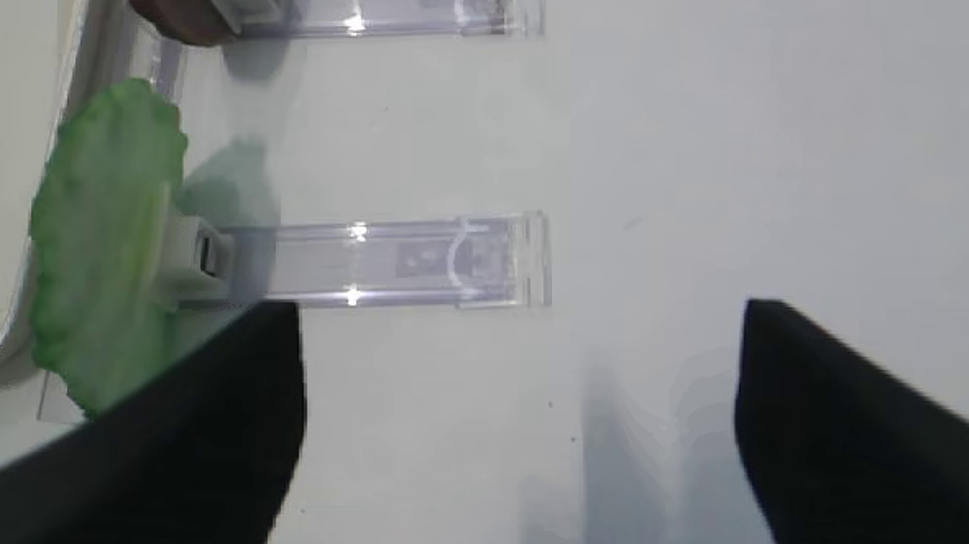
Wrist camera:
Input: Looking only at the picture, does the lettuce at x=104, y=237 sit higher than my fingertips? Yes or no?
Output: Yes.
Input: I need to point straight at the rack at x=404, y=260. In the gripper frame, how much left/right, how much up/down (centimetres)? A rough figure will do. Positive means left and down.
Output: [5, 8]
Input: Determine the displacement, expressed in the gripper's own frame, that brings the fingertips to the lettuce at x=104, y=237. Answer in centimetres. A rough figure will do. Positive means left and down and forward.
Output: [13, 4, 13]
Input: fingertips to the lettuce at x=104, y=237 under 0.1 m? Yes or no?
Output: No.
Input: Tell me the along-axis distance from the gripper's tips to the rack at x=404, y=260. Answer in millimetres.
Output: 191
